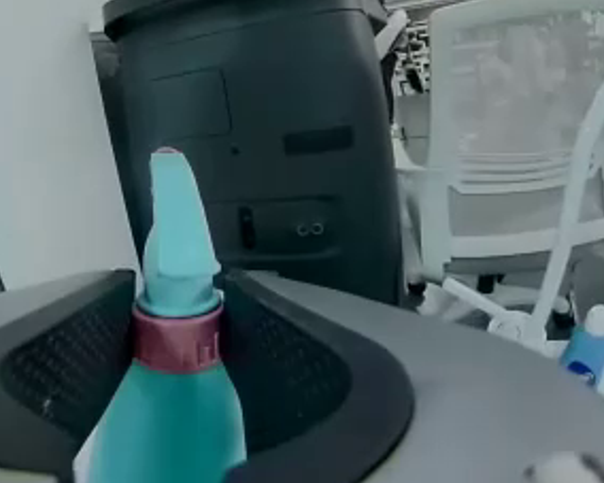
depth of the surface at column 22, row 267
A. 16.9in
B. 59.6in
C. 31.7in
A.
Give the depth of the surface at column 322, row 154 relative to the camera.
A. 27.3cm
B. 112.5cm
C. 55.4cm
C.
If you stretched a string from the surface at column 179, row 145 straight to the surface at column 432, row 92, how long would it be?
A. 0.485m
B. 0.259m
A.
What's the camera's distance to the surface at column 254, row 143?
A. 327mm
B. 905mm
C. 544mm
C.
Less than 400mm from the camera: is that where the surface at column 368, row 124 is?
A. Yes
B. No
B.
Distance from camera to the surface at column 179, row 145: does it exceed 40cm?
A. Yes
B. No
A.
